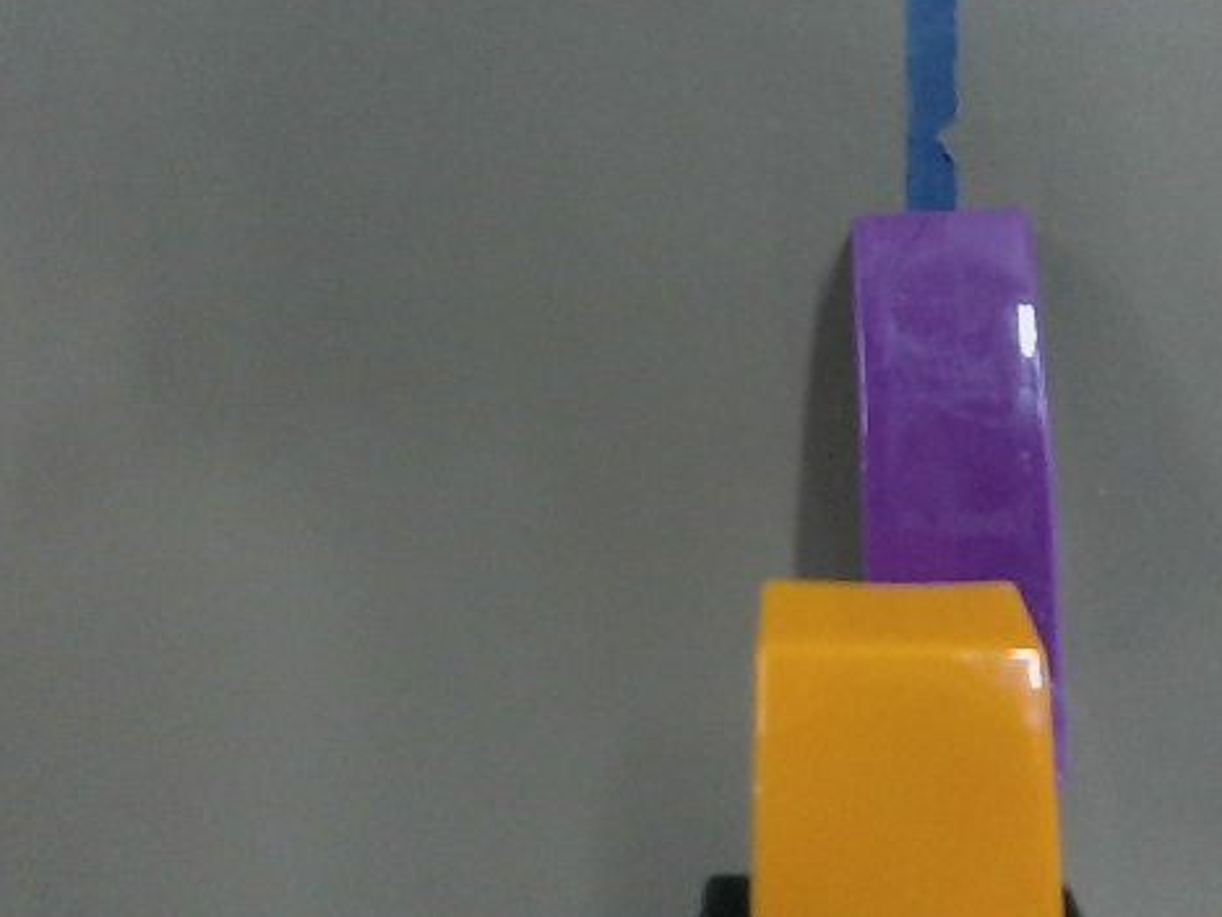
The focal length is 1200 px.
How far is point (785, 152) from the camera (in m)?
0.234
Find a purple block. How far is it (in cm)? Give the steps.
Location: (957, 457)
Edges: (864, 501), (1051, 492)
Size in the image = √((1051 − 864)² + (501 − 492)²) = 187 px
Actual size ≈ 3.0 cm
Depth = focal length × actual size / size in the image = 1200 × 3.0 / 187 = 19.3 cm
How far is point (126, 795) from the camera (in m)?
0.238
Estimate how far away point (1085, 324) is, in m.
0.229
